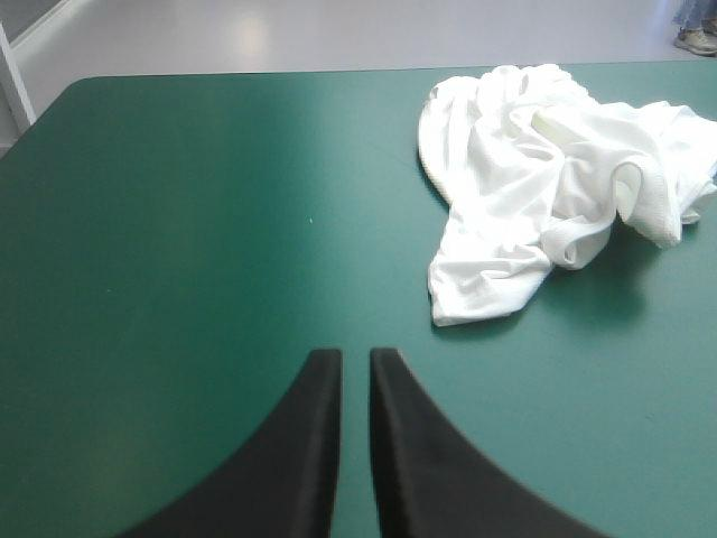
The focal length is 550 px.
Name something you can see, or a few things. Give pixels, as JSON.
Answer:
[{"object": "T-shirt", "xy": [537, 168]}]

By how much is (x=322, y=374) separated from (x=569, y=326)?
0.305 metres

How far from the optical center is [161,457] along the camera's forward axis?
0.296 m

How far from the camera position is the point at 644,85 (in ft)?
2.218

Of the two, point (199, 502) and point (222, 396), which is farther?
point (222, 396)

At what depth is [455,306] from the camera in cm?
37.0

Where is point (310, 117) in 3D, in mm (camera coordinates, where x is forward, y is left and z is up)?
(622, 48, 140)

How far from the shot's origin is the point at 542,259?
1.284 feet

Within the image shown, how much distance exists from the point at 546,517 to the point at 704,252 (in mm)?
437

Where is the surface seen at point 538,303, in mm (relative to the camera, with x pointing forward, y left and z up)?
(383, -127, -43)

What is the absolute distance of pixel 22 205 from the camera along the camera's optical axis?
0.486 m

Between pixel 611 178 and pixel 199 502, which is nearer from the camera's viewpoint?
pixel 199 502

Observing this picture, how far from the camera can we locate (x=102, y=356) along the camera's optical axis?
0.351 metres

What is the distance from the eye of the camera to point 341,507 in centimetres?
27.4

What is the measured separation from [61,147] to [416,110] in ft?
1.239

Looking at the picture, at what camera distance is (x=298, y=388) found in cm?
9.7

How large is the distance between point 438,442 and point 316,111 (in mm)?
583

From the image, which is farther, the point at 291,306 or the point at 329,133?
the point at 329,133
